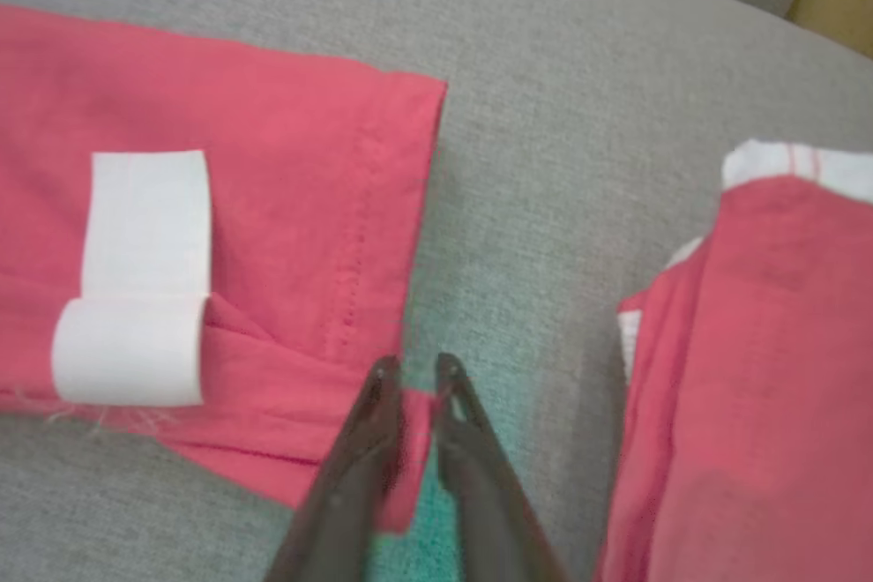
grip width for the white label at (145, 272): 3.1 cm
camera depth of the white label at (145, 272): 10.3 cm
